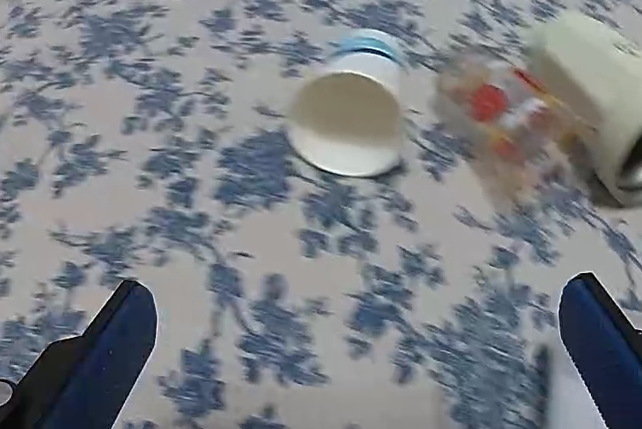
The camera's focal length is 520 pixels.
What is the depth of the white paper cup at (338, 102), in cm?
29.6
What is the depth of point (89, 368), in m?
0.080
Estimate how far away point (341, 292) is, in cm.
25.5
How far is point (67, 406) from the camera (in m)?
0.069
